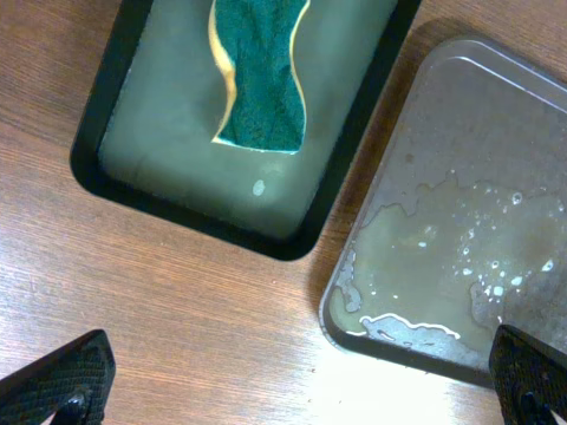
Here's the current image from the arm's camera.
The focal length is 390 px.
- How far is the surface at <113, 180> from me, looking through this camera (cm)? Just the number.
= 30.5
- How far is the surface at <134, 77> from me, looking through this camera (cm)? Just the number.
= 29.5
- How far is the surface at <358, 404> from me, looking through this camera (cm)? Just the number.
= 38.7
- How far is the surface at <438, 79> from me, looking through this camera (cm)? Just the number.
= 32.9
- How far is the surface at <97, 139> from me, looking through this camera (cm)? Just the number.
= 29.1
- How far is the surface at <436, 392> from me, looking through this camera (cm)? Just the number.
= 39.8
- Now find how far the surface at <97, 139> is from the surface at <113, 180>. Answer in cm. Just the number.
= 3.2
